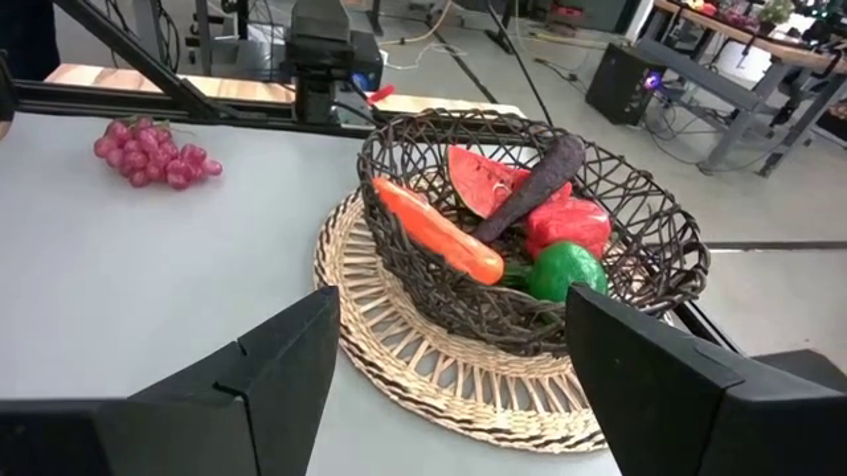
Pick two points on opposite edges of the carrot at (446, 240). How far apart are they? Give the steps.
Real size: about 12.8 cm
Endpoints: (375, 188), (499, 278)
Size in pixels = sqrt((499 - 375)^2 + (278 - 188)^2) = 153 px
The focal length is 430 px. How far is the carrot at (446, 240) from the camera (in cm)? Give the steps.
Distance from the camera = focal length * real size / size in pixels = 430 * 12.8 / 153 = 36.0 cm
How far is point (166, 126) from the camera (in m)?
0.47
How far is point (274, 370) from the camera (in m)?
0.07
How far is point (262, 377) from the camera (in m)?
0.06
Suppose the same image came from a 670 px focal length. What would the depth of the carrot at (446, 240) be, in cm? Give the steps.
Distance from the camera = focal length * real size / size in pixels = 670 * 12.8 / 153 = 56.1 cm
